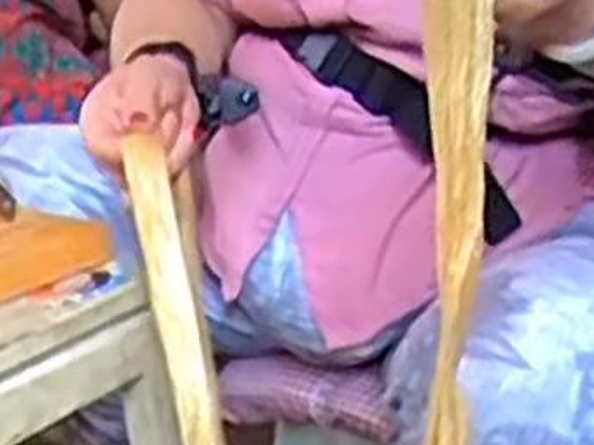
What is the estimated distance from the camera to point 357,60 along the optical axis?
37.05 inches

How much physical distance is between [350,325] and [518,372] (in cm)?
26.1

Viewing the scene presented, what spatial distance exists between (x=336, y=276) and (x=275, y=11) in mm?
209

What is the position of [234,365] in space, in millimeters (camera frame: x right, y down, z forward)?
(-55, 127, 1120)

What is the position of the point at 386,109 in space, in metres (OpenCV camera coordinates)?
(0.066, -0.083, 0.927)

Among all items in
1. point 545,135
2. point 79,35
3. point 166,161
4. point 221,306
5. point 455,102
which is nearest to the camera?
point 455,102

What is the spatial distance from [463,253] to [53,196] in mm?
610

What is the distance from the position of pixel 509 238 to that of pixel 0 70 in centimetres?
63.9

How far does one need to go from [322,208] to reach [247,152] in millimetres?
75

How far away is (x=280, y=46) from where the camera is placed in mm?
968

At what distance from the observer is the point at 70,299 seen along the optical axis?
31.25 inches

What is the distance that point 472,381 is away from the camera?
2.442 ft

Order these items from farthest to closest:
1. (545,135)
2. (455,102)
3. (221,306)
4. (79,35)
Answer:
(79,35)
(221,306)
(545,135)
(455,102)

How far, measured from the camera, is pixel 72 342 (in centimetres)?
77.9

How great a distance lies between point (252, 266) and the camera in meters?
1.003

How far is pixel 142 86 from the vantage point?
0.823m

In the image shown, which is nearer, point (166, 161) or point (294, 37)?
point (166, 161)

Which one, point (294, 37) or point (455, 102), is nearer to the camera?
point (455, 102)

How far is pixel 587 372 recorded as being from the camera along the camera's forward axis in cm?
71.3

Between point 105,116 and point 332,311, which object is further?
point 332,311

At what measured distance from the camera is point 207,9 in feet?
3.379

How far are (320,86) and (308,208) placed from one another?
92 millimetres

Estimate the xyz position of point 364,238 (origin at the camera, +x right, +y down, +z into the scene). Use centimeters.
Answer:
(5.1, 1.2, 95.0)
